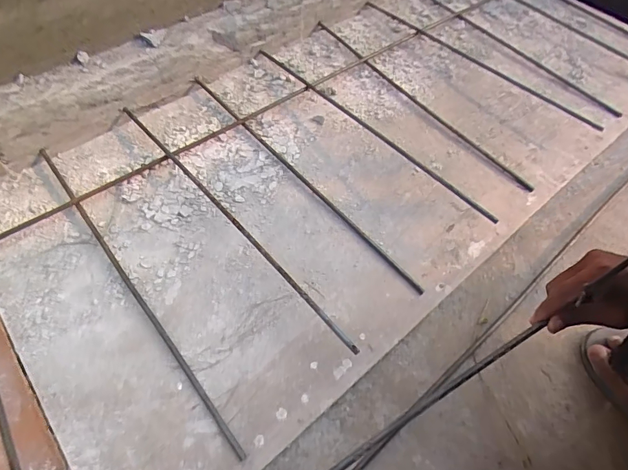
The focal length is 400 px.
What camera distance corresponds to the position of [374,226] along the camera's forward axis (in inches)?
23.92

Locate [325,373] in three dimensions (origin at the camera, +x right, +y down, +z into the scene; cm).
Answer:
(1.4, 16.9, 48.7)

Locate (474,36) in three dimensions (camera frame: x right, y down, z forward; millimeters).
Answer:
(383, -474, 952)

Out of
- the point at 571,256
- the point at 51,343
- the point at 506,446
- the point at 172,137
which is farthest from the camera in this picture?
the point at 172,137

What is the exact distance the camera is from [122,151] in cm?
65.9

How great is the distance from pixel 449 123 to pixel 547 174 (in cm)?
19.6

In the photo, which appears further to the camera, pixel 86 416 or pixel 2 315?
pixel 2 315

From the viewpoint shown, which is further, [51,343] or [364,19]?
[364,19]

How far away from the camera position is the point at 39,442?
1.424 ft

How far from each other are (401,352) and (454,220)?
0.752 ft

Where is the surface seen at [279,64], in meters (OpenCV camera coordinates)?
(-0.068, -0.336, 0.787)

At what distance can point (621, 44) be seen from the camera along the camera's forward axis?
96.2cm

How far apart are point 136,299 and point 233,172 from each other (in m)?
0.248

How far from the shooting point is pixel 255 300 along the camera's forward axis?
53.2 centimetres

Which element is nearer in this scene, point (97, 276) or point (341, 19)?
point (97, 276)

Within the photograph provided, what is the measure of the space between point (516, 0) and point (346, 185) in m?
0.858

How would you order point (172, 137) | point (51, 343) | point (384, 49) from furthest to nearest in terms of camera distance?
point (384, 49), point (172, 137), point (51, 343)

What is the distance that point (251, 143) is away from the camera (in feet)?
2.217

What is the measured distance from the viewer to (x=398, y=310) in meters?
0.530

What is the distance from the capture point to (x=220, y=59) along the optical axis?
29.55 inches

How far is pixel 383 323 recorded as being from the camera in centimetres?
52.0

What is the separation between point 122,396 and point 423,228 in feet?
1.499

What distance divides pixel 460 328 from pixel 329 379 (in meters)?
0.188
